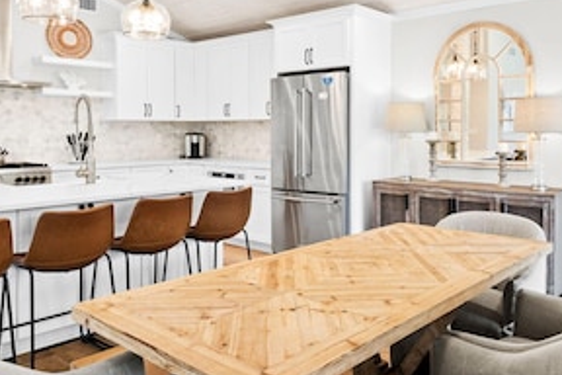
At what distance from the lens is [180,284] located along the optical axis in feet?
6.05

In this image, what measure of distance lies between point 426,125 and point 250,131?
2533 millimetres

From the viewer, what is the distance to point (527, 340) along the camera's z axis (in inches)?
84.0

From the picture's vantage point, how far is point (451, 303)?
1.64 metres

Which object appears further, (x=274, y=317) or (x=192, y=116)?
(x=192, y=116)

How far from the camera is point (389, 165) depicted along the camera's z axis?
523 cm

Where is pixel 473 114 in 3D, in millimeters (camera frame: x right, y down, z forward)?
(1695, -653, 4662)

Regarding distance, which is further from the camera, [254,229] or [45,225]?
[254,229]

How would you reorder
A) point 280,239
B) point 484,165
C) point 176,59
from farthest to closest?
1. point 176,59
2. point 280,239
3. point 484,165

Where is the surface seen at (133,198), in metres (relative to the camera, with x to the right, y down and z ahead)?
(-0.89, 0.05, 3.42)

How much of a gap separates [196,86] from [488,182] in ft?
12.3

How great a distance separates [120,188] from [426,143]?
282 centimetres

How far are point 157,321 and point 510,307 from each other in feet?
4.89

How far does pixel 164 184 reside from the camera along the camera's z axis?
3630 mm

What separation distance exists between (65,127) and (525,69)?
4861 mm

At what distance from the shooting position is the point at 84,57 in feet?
20.7

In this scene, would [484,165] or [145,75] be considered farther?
[145,75]

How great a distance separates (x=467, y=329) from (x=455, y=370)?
0.80 metres

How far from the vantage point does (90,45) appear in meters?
6.35

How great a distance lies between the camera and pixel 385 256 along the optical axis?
2.15 m

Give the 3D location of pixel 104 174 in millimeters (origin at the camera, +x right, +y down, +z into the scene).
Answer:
(-1871, -161, 5960)

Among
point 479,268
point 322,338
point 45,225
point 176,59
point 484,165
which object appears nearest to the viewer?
point 322,338

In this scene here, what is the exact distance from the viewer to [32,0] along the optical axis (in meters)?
3.34
